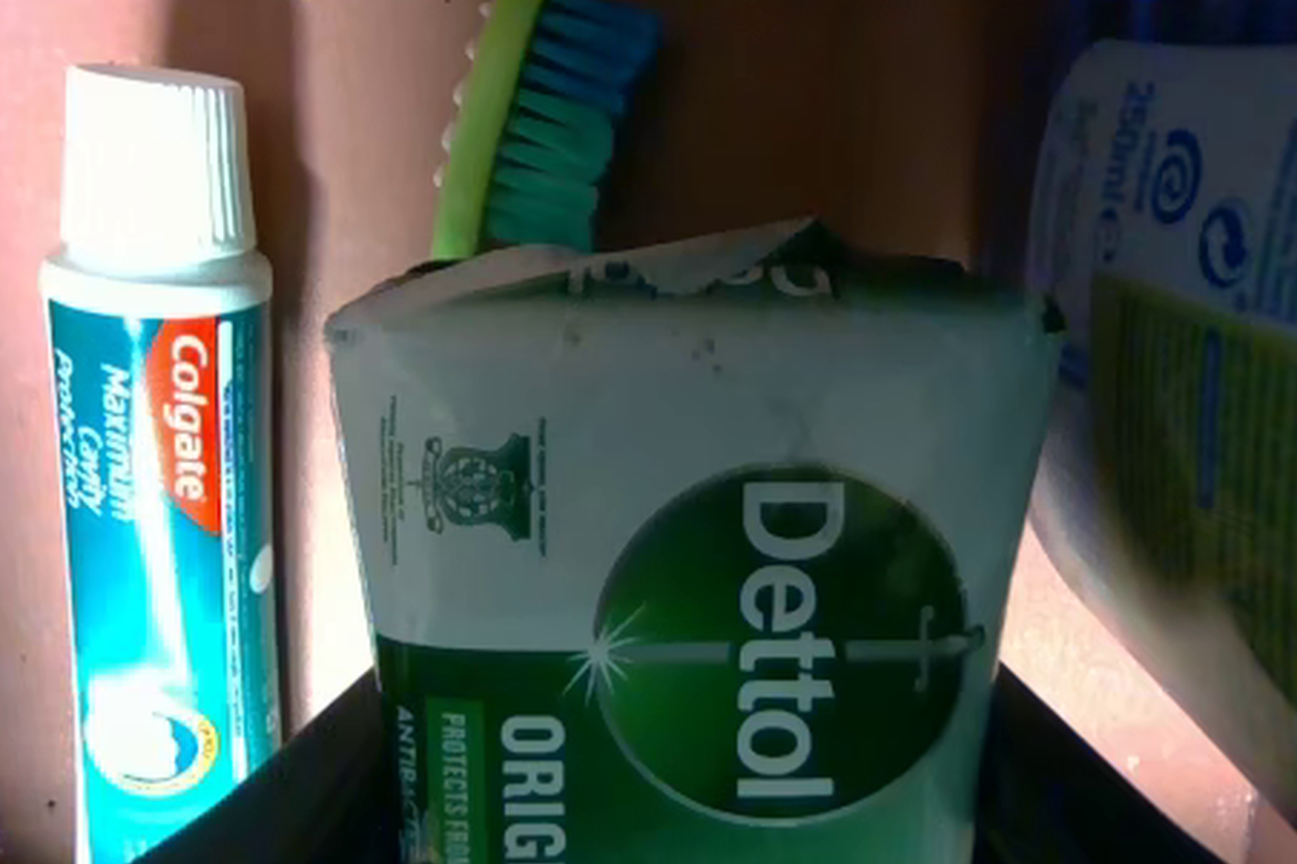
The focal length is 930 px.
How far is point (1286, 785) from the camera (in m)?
0.07
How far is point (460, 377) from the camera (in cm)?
6.4
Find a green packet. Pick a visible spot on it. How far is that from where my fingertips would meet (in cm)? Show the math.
Where the fingertips would meet: at (692, 719), depth ≈ 9.5 cm
Green packet: at (692, 437), depth ≈ 6.5 cm
Forward = object depth − fingertip depth = 6.5 − 9.5 = -3.0 cm
Right of the fingertips ≈ 0.0 cm
Down from the fingertips ≈ -3.1 cm
Distance = √(forward² + right² + down²) = √((-3.0)² + 0.0² + (-3.1)²) = 4.3 cm
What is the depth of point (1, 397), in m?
0.12
